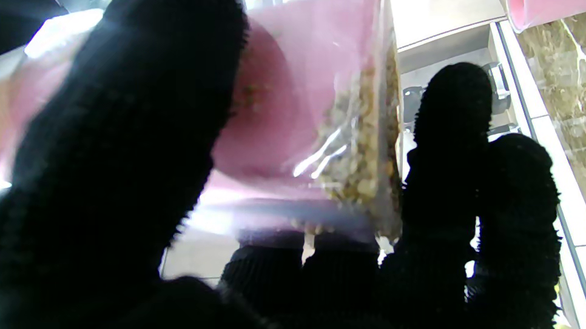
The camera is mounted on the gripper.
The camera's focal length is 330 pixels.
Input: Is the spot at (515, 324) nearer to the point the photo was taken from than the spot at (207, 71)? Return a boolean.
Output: false
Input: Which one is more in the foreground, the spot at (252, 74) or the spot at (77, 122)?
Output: the spot at (77, 122)
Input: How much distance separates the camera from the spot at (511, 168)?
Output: 8.7 cm
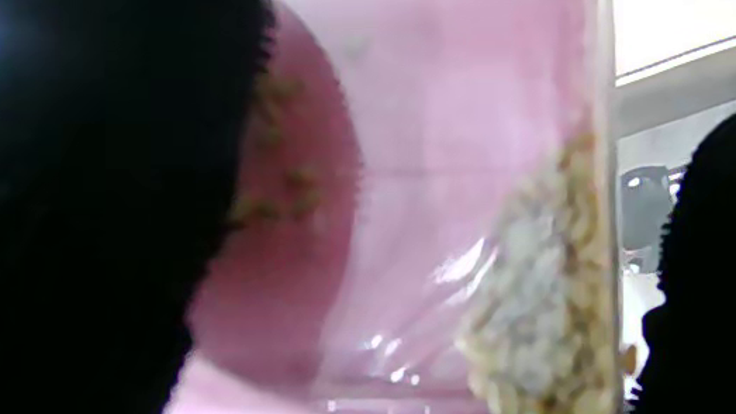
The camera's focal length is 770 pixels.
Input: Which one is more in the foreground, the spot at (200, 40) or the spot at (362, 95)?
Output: the spot at (200, 40)
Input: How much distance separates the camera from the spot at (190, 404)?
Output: 8.5 cm
